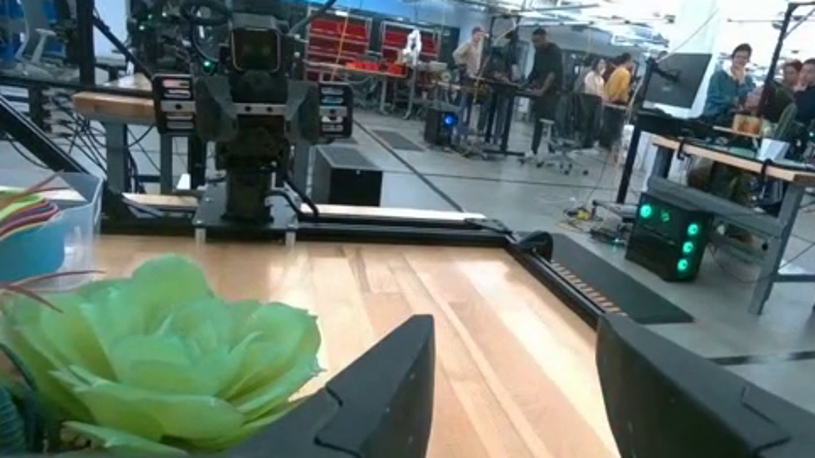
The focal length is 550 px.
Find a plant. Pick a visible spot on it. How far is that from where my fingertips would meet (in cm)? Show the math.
Where the fingertips would meet: pixel (525, 345), depth ≈ 10.9 cm
Plant: pixel (166, 367), depth ≈ 15.0 cm
Ahead = object depth − fingertip depth = 15.0 − 10.9 = 4.1 cm
Right of the fingertips ≈ -9.4 cm
Down from the fingertips ≈ 1.3 cm
Straight-line distance = √(ahead² + right² + down²) = √(4.1² + (-9.4)² + 1.3²) = 10.3 cm
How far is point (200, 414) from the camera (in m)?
0.138
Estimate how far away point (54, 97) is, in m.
1.810
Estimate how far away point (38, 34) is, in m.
2.002
